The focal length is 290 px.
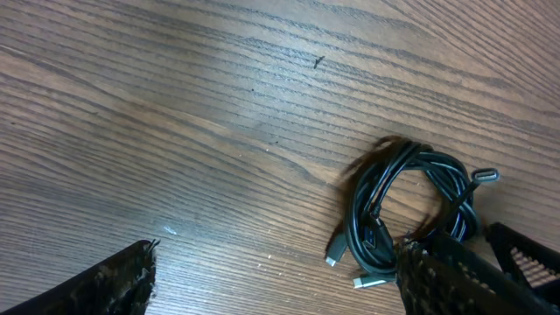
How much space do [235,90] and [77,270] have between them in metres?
0.167

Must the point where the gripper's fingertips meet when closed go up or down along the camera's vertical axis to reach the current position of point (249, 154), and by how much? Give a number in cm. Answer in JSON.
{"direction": "up", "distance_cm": 3.6}

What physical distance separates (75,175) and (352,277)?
22.9cm

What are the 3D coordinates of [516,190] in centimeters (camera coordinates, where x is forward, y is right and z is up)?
(27.2, 22.8, -3.1)

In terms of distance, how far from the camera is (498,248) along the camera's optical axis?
262mm

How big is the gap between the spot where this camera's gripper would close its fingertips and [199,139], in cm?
12.0

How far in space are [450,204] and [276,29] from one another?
0.207 metres

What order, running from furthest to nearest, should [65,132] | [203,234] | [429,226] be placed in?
[429,226], [203,234], [65,132]

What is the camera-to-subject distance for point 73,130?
173mm

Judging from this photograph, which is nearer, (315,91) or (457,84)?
(315,91)

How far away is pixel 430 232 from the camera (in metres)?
0.256

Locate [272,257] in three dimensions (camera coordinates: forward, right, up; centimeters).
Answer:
(22.9, -0.7, -8.0)

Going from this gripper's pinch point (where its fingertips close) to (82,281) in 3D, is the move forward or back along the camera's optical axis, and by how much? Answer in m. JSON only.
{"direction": "back", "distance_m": 0.031}

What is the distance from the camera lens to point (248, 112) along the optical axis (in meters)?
0.195

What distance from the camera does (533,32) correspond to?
0.231 metres

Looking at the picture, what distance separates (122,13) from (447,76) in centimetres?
23.3

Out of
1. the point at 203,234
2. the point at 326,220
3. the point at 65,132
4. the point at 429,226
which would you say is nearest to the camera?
the point at 65,132

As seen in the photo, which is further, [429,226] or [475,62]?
[429,226]

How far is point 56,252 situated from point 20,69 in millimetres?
118

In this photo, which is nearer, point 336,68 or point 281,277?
point 336,68

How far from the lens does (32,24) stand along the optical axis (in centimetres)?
15.6

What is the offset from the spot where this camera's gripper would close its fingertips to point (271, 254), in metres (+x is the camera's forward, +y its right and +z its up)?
(0.133, -0.006, -0.043)

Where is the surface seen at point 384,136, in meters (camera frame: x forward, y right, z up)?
(0.224, 0.082, 0.017)

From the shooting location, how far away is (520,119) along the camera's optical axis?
0.251 m

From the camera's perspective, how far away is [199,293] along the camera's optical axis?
8.75 inches

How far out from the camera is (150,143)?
18.5cm

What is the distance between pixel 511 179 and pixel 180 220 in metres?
0.298
